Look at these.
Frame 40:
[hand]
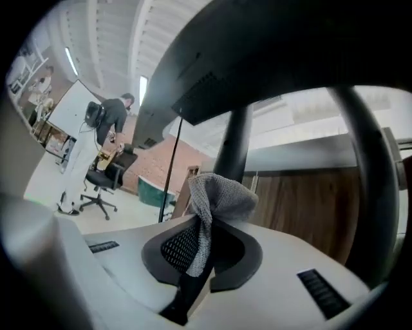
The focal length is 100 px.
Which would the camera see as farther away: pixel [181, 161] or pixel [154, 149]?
Pixel [181, 161].

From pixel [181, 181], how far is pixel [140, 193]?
6.1 feet.

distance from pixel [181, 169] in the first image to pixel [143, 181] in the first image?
5.9 feet.

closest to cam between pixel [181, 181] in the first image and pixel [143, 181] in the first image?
Pixel [143, 181] in the first image.

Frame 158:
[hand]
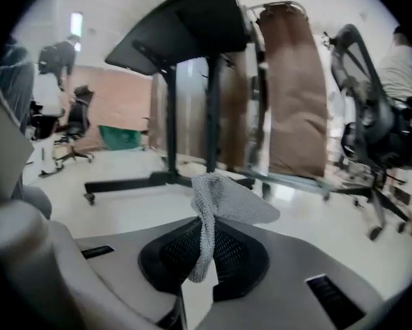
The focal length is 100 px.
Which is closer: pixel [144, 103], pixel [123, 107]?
Pixel [123, 107].

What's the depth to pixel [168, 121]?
1.5 feet.

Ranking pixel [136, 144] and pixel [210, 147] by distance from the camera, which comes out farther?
Pixel [136, 144].

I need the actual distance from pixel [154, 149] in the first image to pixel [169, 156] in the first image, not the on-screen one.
2.1 feet.

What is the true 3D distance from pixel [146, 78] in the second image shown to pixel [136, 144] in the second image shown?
9.7 feet.

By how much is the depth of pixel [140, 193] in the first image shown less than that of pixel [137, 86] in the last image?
1.7 feet.

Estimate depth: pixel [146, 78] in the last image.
10.7 feet.

